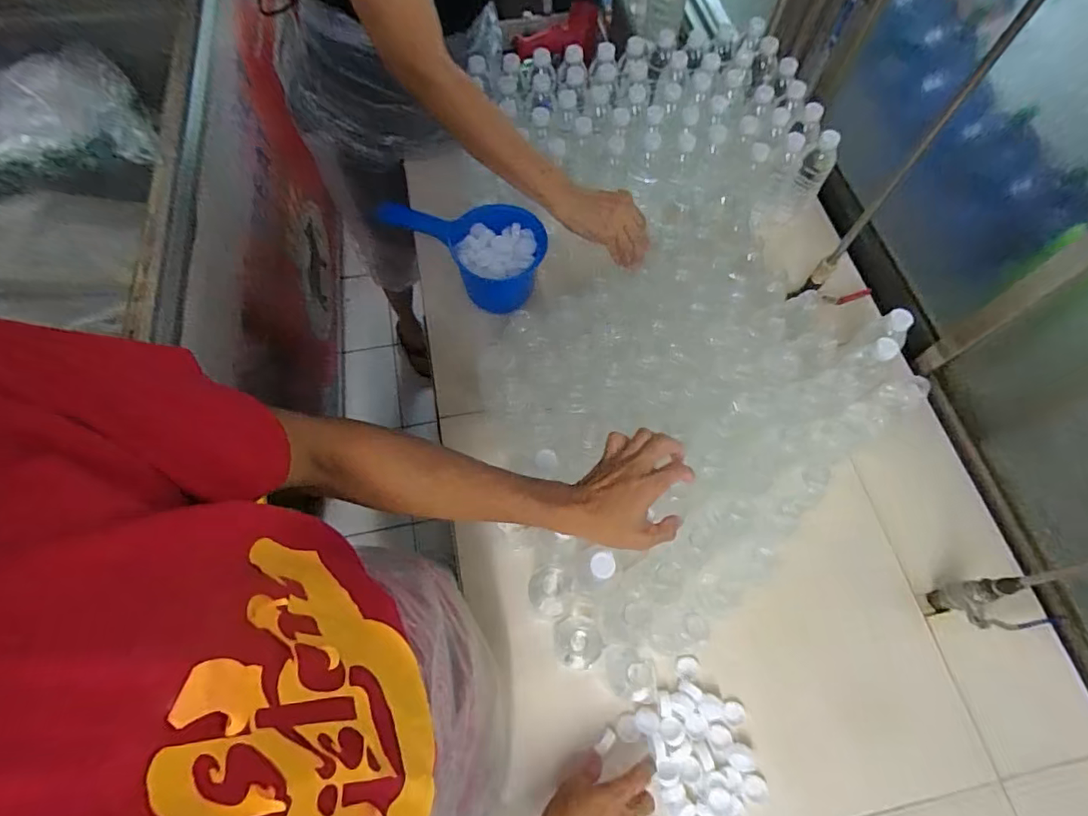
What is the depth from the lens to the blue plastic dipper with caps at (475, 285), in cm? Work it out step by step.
Edge pixels: (388, 203), (512, 313)
True span parallel to the image plane ~ 26.5 cm
Apparent span = sqrt((512 - 388)**2 + (313 - 203)**2) = 166 px
Focal length ~ 530 px
Distance = focal length * true span / apparent span = 530 * 26.5 / 166 = 84.6 cm
